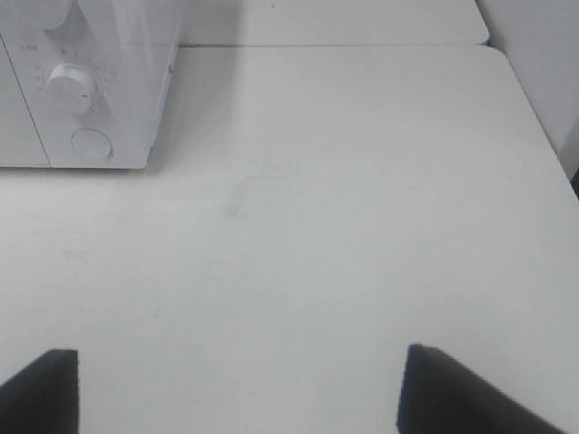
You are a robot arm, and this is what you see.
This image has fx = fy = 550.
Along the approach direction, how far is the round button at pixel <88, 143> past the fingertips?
The fingertips would come level with the round button at pixel <88, 143> after a forward move of 407 mm.
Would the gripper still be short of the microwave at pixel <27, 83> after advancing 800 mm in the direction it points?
No
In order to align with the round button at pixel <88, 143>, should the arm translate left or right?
Aligning the TCP with the round button at pixel <88, 143> requires a shift to the left.
